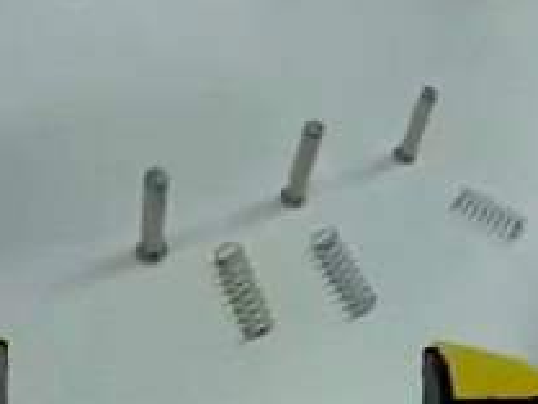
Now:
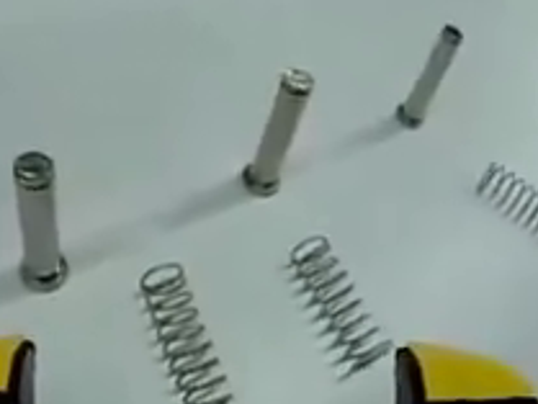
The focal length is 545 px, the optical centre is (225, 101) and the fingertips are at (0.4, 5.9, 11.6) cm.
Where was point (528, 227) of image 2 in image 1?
[495, 231]
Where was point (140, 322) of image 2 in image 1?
[213, 282]
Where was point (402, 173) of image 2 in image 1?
[398, 195]
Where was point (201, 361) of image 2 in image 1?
[254, 305]
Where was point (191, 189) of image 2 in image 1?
[246, 201]
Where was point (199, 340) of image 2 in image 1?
[253, 292]
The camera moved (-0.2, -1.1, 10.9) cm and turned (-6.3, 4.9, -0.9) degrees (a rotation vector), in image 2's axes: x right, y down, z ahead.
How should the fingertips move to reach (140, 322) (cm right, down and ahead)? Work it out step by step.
Match in image 1: (213, 282)
Lens distortion: noticeable, but triangulation still works here
Without the rotation = (213, 282) rotated by (6.3, -4.9, 0.9) degrees = (165, 218)
Parallax in y = 218 - 322 = -104 px
Pixels from centre = 218 - 101 = 117 px
Depth = (focal length * move down - pixels from centre * move ahead) / parallax = (545 * (-1.1) - 117 * 10.9) / (-104) = (-599.5 - 1275.3) / (-104) = -1874.8 / (-104) = 18.0 cm
Right of the camera ≈ -3.0 cm
Down from the camera ≈ 7.9 cm
From the fingertips = (right, down, depth) - fingertips = (-3.0, 7.9, 18.0) - (0.4, 5.9, 11.6) = (-3.4, 2.0, 6.4) cm
Would closing now pinch that exact spot? no
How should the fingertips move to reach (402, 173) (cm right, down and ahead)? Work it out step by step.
Match in image 1: (398, 195)
Lens distortion: small
Without the rotation = (398, 195) rotated by (6.3, -4.9, 0.9) degrees = (345, 135)
Parallax in x = 345 - 402 = -57 px
Pixels from centre = 345 - 225 = 120 px
Depth = (focal length * move right - pixels from centre * move ahead) / parallax = (545 * (-0.2) - 120 * 10.9) / (-57) = (-109 - 1308) / (-57) = -1417 / (-57) = 24.9 cm
Right of the camera ≈ 8.5 cm
Down from the camera ≈ 3.4 cm
From the fingertips = (right, down, depth) - fingertips = (8.5, 3.4, 24.9) - (0.4, 5.9, 11.6) = (8.1, -2.5, 13.3) cm
Would closing now pinch that exact spot? no
